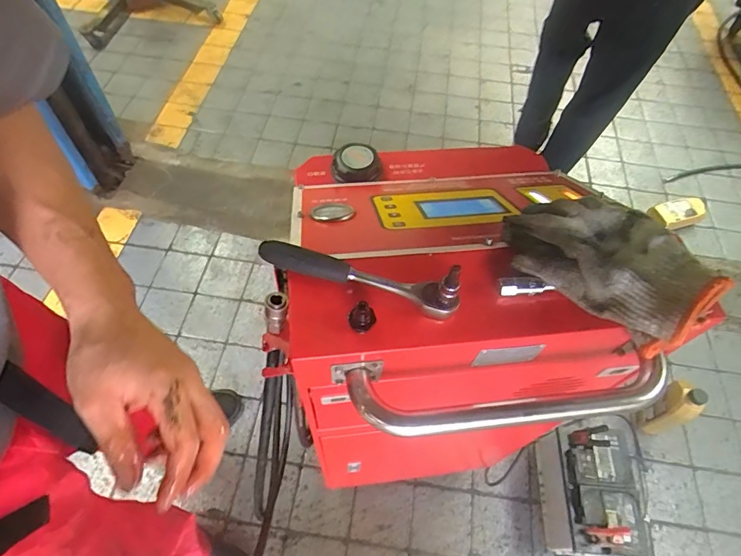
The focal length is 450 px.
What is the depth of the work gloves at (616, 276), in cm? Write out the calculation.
Opposite edges: (510, 215), (689, 339)
Physical span parallel to the image plane ≈ 20.8 cm
Span in the image = √((689 − 510)² + (339 − 215)²) = 218 px
Distance = focal length × physical span / span in the image = 450 × 20.8 / 218 = 42.9 cm
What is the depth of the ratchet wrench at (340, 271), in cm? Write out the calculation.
Opposite edges: (258, 253), (459, 282)
Physical span parallel to the image plane ≈ 18.2 cm
Span in the image = √((459 − 258)² + (282 − 253)²) = 203 px
Distance = focal length × physical span / span in the image = 450 × 18.2 / 203 = 40.3 cm
